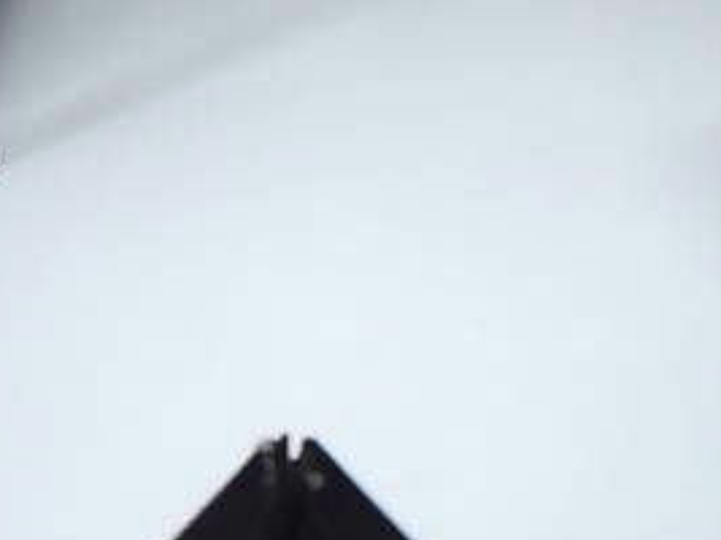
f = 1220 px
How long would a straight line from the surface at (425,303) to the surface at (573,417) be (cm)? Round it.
Approximately 6 cm.
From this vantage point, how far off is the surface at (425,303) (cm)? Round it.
Approximately 33 cm.
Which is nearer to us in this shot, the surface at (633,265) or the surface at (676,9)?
The surface at (633,265).
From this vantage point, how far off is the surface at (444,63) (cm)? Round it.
Approximately 45 cm.
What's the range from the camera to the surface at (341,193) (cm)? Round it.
Approximately 39 cm.
